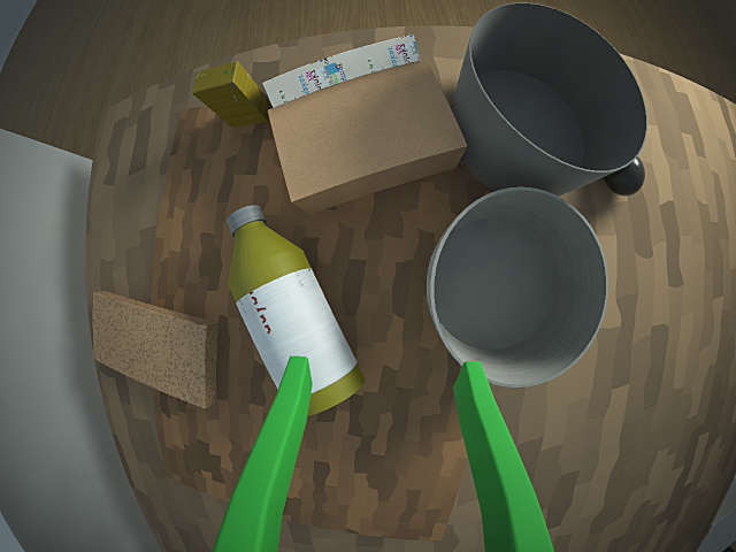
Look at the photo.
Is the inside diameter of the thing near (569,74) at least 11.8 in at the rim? No
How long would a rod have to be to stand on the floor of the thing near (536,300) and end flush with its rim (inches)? 2.9 in
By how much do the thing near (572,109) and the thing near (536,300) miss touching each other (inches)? 0.5 in
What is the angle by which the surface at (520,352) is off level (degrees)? 84°
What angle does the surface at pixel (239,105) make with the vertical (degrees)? 0°
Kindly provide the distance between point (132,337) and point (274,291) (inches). 7.9 in
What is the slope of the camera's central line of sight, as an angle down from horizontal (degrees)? 85°
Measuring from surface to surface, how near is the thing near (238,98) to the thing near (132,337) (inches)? 7.6 in
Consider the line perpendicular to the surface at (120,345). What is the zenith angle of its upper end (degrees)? 0°
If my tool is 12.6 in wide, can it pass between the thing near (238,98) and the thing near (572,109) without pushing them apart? No
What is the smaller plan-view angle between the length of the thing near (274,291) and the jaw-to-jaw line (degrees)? 62°
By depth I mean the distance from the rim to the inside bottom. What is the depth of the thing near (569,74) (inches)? 3.7 in
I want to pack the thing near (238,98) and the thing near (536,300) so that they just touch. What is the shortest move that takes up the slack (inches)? 7.6 in
